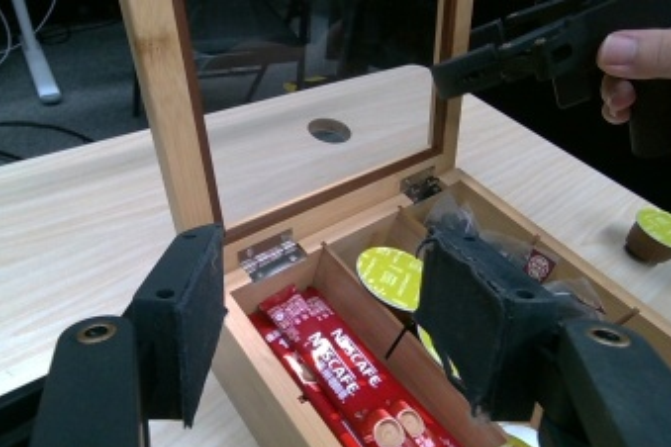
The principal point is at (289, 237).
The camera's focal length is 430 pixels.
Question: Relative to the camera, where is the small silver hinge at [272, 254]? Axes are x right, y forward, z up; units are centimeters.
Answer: -1.0, 25.2, -1.0

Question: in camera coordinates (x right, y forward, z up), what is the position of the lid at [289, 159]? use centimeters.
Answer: 0.1, 24.8, 4.5

